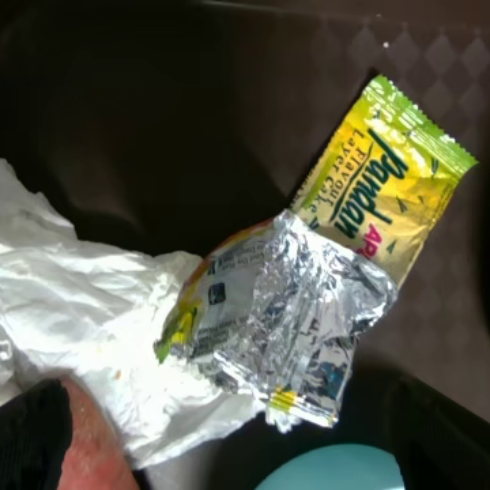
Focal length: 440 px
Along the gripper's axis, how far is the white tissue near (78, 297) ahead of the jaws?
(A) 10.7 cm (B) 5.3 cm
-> B
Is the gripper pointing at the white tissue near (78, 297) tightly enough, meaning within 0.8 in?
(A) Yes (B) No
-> B
